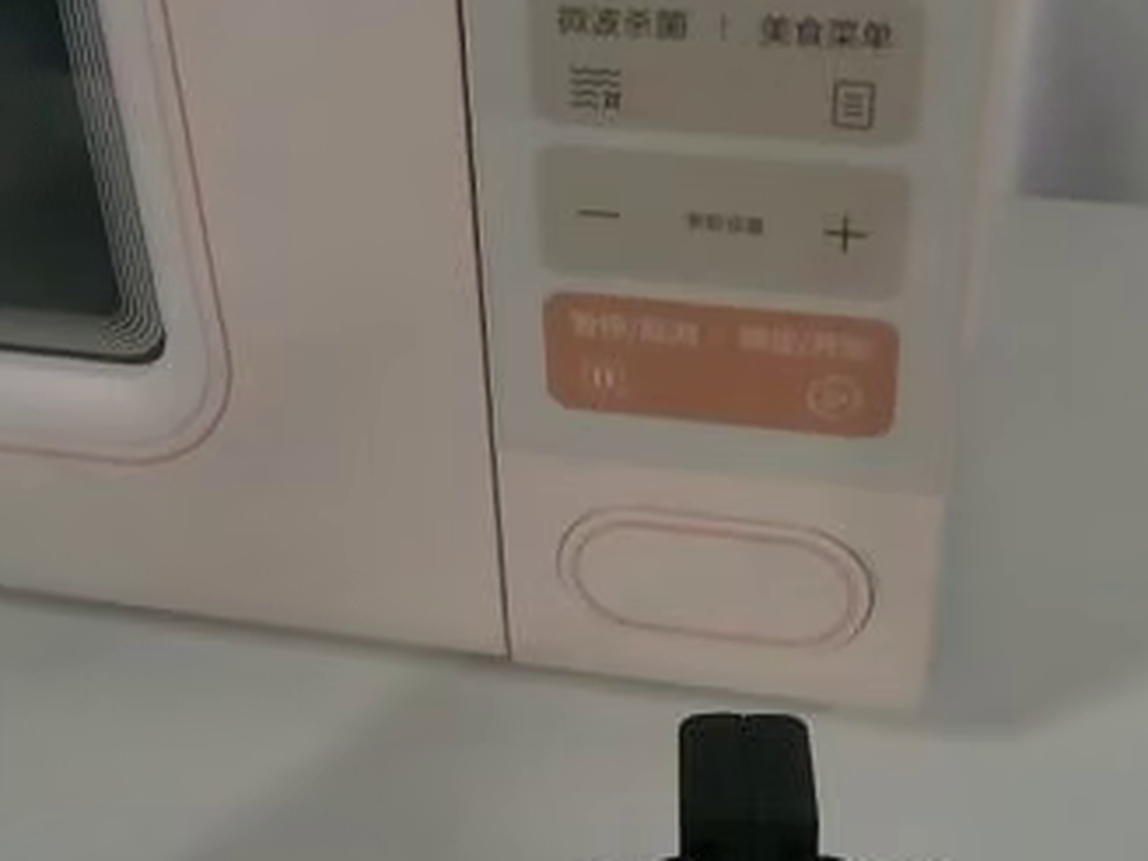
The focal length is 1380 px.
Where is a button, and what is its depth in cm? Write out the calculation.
Location: (712, 586)
Opposite edges: (560, 557), (869, 598)
Apparent size = √((869 - 560)² + (598 - 557)²) = 312 px
Physical size ≈ 5.7 cm
Depth = focal length · physical size / apparent size = 1380 · 5.7 / 312 = 25.2 cm
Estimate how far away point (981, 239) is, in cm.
21.5
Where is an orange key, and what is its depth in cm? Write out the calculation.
Location: (719, 365)
Opposite edges: (543, 347), (899, 382)
Apparent size = √((899 - 543)² + (382 - 347)²) = 358 px
Physical size ≈ 5.9 cm
Depth = focal length · physical size / apparent size = 1380 · 5.9 / 358 = 22.7 cm
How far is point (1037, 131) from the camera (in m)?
0.56
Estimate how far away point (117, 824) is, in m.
0.25
